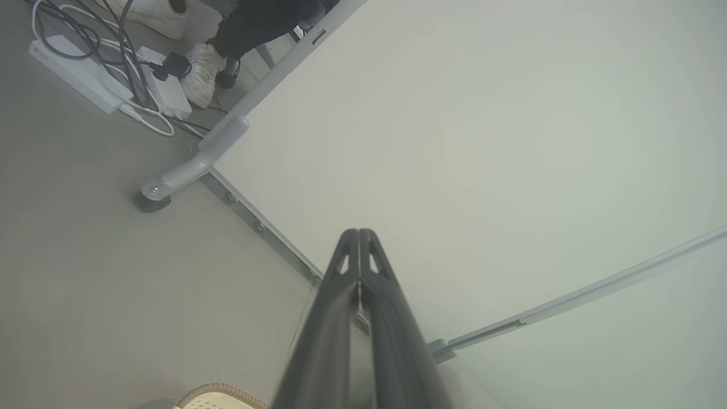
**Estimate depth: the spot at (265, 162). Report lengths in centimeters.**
72.3cm

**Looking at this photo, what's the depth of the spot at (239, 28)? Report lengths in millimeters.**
912mm

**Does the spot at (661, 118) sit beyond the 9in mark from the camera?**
yep

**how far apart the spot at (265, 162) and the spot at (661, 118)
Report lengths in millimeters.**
936mm

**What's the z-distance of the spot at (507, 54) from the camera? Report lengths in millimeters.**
555mm

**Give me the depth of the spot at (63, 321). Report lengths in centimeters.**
41.0cm

